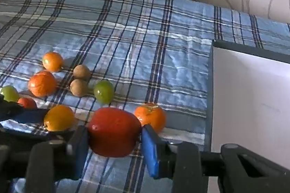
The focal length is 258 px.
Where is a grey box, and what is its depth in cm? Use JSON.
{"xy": [264, 105], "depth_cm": 32.6}
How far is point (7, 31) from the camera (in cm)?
49.8
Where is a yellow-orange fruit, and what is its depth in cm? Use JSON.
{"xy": [59, 117], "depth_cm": 29.8}
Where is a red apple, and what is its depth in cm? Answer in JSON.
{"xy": [114, 132], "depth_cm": 13.5}
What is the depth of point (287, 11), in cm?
59.6
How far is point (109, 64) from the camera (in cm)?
41.0
